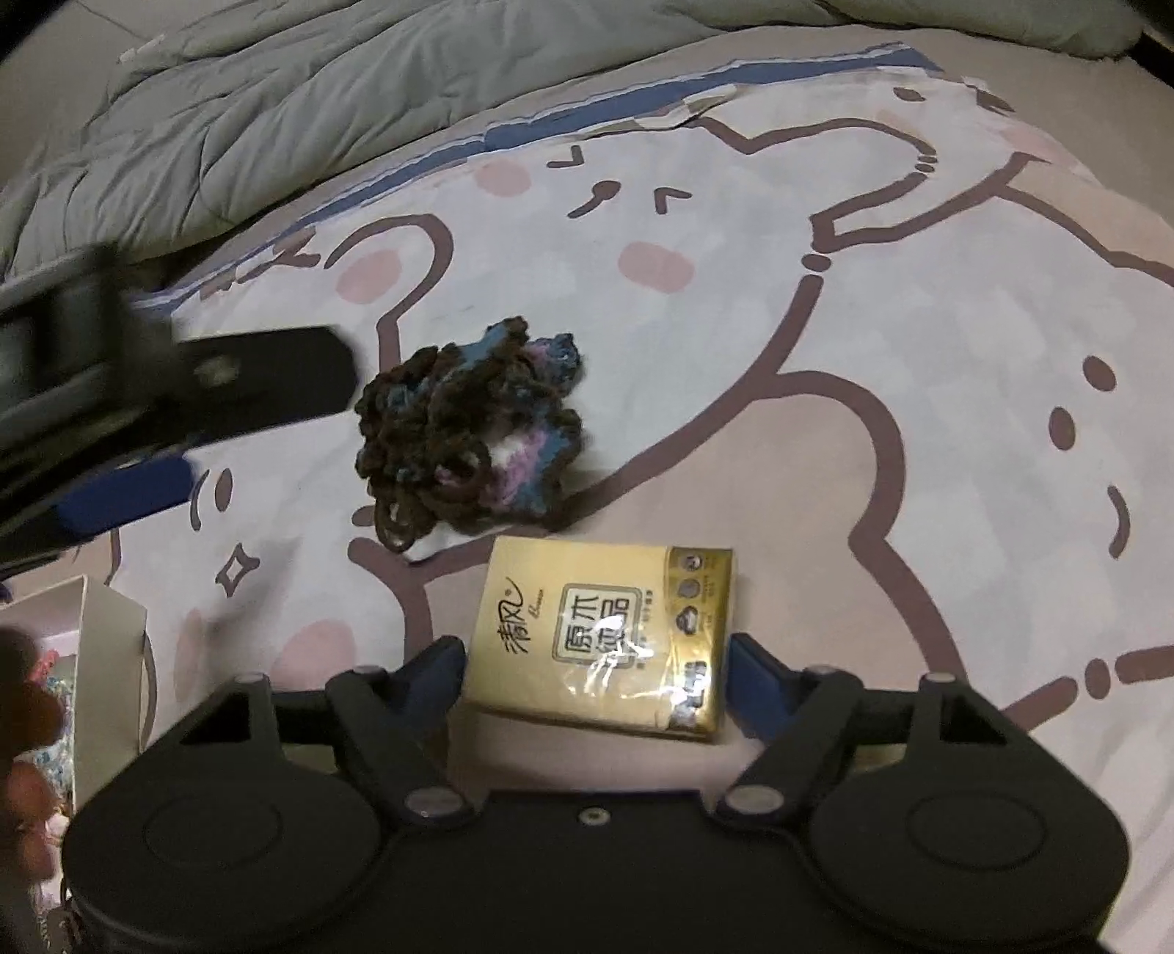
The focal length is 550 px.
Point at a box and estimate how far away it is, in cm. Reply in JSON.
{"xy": [588, 634], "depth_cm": 14.8}
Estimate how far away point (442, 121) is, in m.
0.413
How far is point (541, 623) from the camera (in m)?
0.152
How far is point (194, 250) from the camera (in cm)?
46.4
